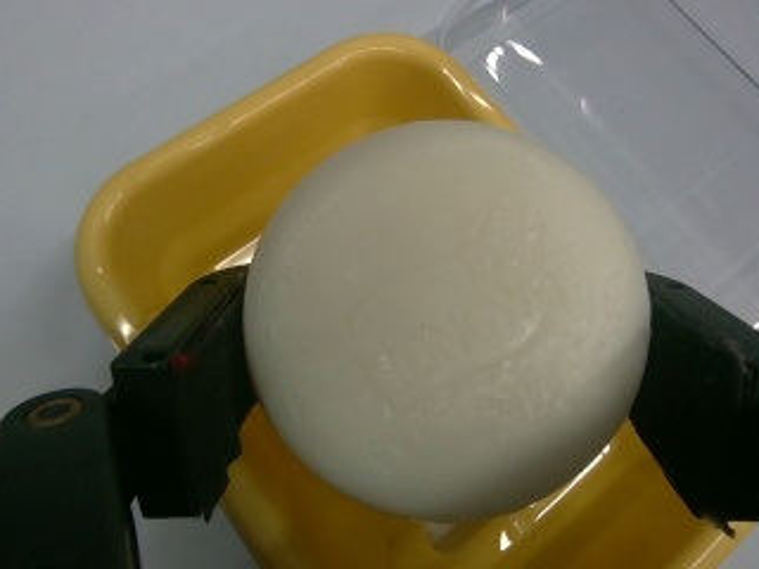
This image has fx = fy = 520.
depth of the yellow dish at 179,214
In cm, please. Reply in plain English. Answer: Relative to the camera, the yellow dish at 179,214 sits at a depth of 11.3 cm.
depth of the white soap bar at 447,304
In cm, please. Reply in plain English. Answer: Relative to the camera, the white soap bar at 447,304 sits at a depth of 7.2 cm.
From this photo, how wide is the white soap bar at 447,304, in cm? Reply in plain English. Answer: The estimated width of the white soap bar at 447,304 is 5.9 cm.
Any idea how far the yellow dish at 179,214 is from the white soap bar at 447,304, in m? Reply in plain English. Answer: distance from the yellow dish at 179,214 to the white soap bar at 447,304 is roughly 0.070 m
